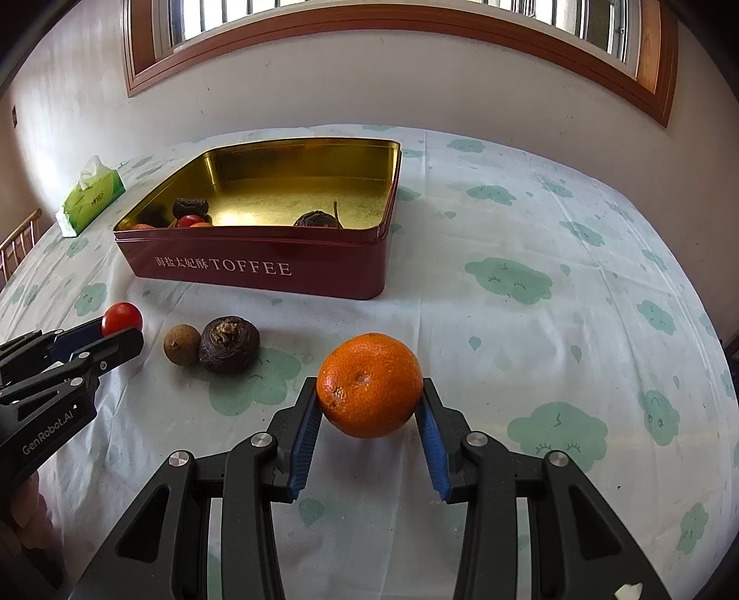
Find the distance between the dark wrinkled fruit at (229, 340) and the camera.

13.6 cm.

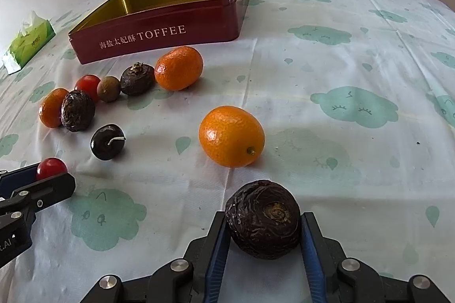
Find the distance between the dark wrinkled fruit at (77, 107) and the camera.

16.2 cm.

